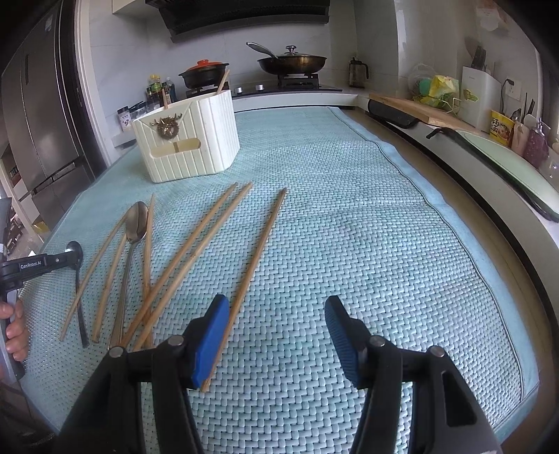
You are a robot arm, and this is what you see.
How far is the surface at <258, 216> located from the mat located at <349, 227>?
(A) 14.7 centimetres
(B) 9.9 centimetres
(B)
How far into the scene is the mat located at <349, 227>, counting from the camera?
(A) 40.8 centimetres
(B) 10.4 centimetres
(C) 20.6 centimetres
(C)
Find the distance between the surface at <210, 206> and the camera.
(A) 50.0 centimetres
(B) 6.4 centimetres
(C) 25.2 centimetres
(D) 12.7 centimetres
(C)
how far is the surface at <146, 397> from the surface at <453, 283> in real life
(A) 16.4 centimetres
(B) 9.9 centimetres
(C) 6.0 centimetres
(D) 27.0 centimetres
(D)
